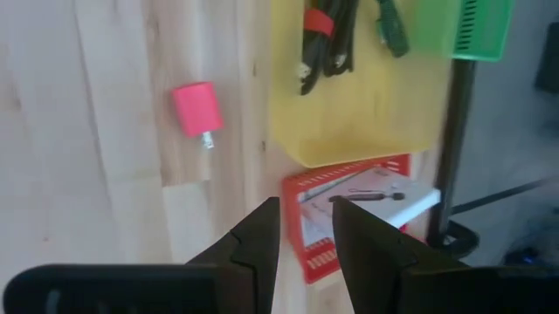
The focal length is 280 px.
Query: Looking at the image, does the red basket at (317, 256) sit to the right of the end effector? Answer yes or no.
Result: Yes
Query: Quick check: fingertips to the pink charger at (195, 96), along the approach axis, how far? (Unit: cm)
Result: About 13.2 cm along the axis.
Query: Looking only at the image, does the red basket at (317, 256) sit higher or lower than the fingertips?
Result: In the image, the red basket at (317, 256) appears lower than the fingertips.
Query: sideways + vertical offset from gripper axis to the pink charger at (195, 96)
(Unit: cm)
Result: Move the gripper 7.9 cm left and 2.4 cm up.
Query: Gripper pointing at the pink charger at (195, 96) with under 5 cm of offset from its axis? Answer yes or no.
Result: No
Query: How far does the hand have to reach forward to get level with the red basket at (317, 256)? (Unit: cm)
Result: Still 17.3 cm.
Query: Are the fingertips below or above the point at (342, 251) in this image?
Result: In the image, the fingertips are above the point at (342, 251).
